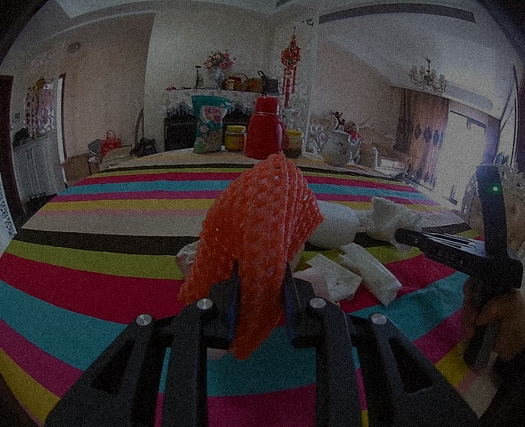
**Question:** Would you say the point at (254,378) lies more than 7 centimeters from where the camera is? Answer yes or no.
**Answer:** yes

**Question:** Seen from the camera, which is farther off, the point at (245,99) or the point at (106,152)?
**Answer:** point at (106,152)

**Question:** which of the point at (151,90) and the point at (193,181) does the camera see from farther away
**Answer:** point at (151,90)

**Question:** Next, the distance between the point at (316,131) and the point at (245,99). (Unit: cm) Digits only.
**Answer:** 137

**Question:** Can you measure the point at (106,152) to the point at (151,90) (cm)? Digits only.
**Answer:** 169

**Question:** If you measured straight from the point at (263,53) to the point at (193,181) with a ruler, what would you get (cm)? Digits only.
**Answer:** 293

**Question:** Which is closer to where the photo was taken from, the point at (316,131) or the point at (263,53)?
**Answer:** point at (263,53)

